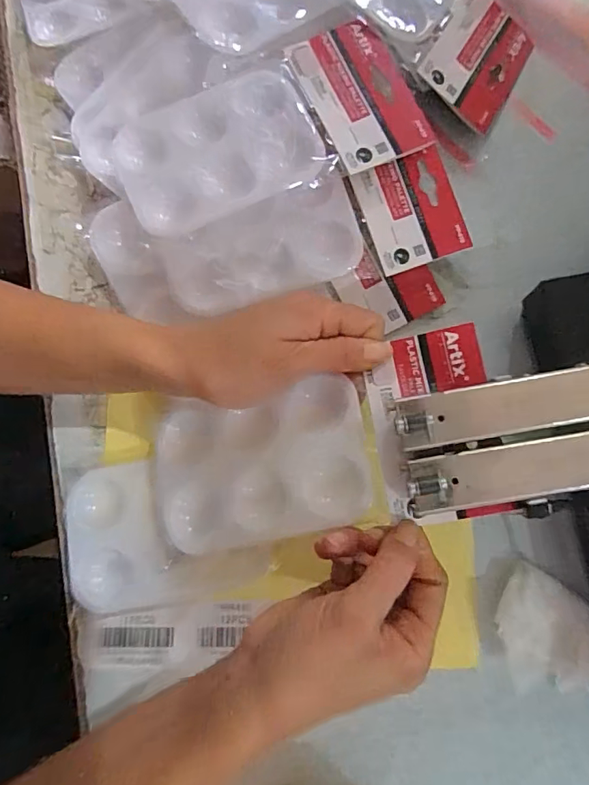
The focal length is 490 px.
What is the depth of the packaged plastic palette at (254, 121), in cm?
32.0
